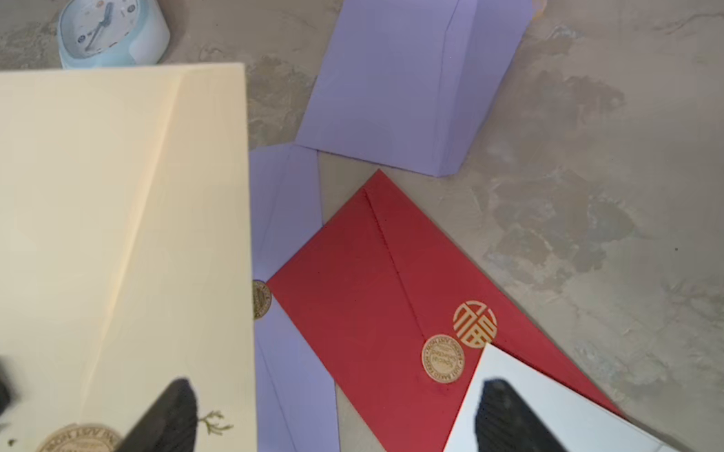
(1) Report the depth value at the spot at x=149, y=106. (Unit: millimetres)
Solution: 106 millimetres
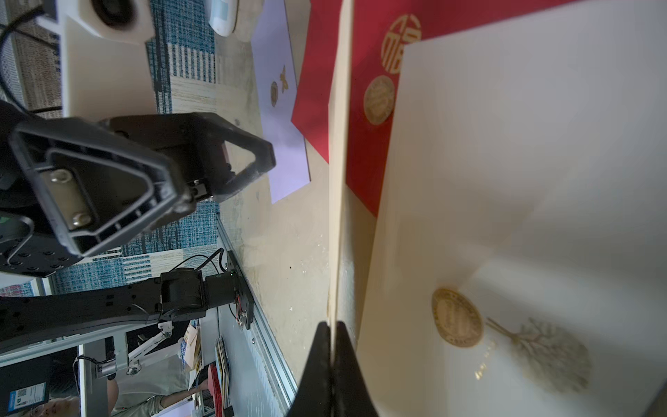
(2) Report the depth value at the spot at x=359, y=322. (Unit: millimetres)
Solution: 174 millimetres
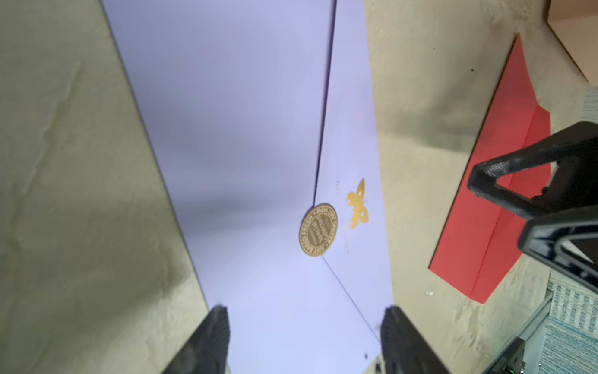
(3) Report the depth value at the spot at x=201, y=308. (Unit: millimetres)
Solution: 119 millimetres
